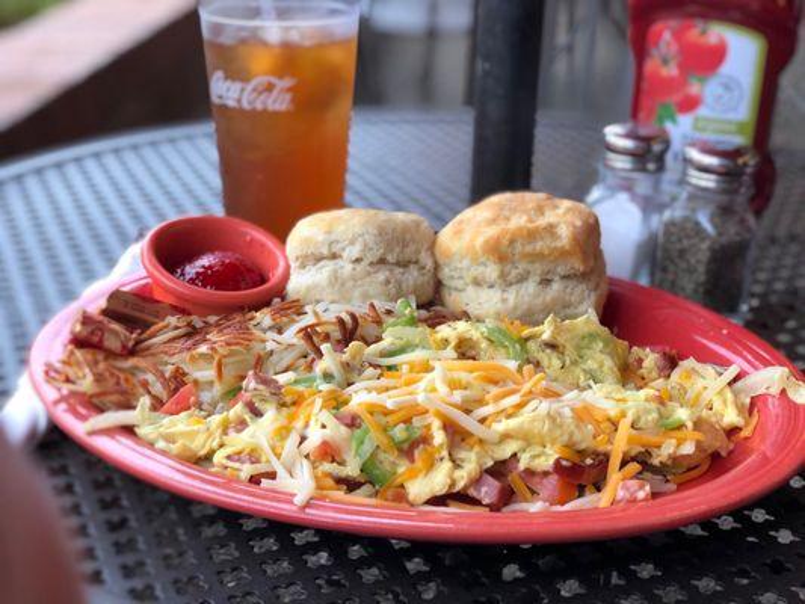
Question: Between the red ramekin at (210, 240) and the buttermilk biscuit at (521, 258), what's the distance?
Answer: 144 mm

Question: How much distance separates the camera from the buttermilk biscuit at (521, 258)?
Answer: 697 mm

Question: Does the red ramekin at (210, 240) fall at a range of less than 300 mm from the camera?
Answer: No

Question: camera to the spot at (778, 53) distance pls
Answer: 868 mm

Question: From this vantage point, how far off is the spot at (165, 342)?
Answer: 669 mm

